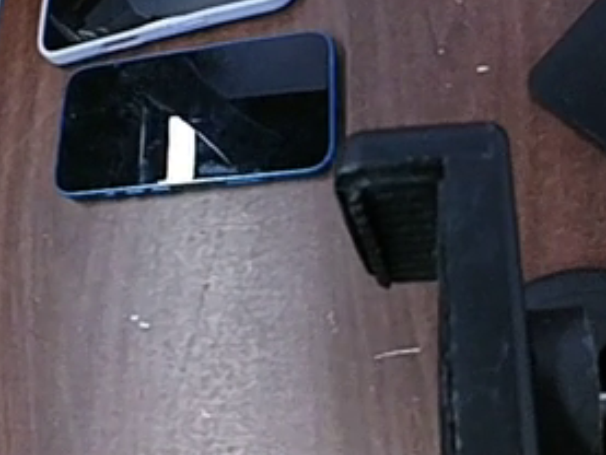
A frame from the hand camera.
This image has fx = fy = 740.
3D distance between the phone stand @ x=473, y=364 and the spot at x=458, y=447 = 10mm
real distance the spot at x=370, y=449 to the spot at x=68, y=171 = 200mm
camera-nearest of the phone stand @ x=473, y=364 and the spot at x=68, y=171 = the phone stand @ x=473, y=364
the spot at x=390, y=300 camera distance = 304mm
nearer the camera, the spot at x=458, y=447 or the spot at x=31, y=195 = the spot at x=458, y=447
